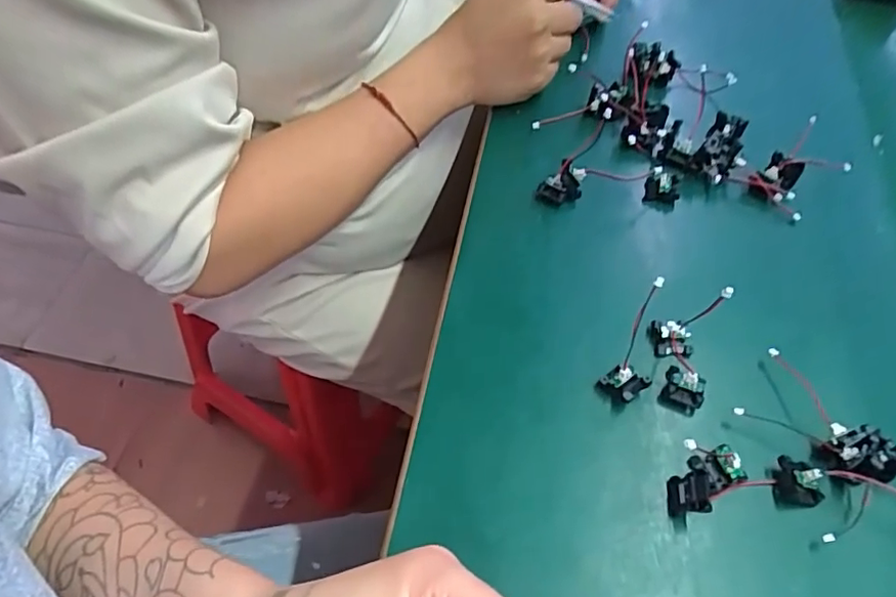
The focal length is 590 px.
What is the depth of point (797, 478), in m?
0.295
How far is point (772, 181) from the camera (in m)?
0.414
